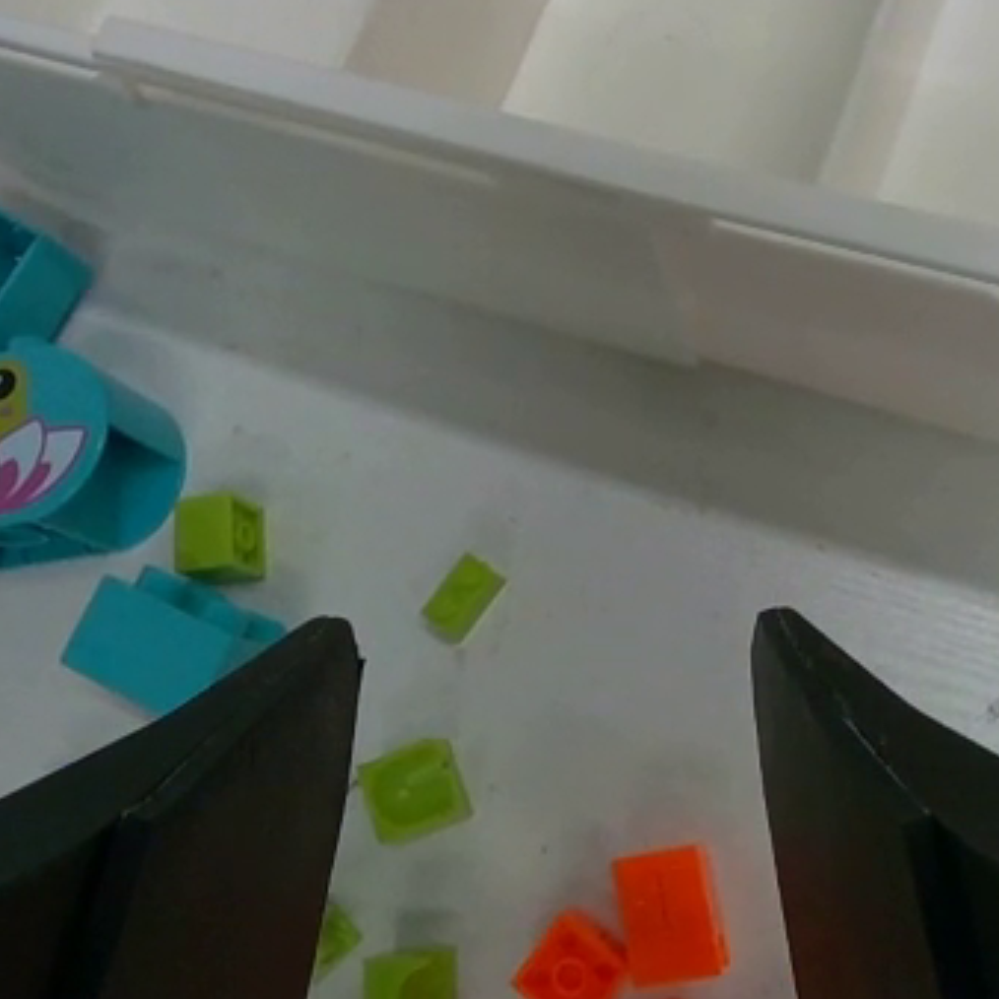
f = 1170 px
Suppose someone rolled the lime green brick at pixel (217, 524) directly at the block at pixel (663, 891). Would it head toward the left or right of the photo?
right
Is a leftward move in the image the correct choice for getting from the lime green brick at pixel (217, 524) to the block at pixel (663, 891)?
no
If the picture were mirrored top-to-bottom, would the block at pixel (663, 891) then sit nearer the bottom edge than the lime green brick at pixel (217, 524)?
no
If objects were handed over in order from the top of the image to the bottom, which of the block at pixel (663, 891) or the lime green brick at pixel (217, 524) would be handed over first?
the lime green brick
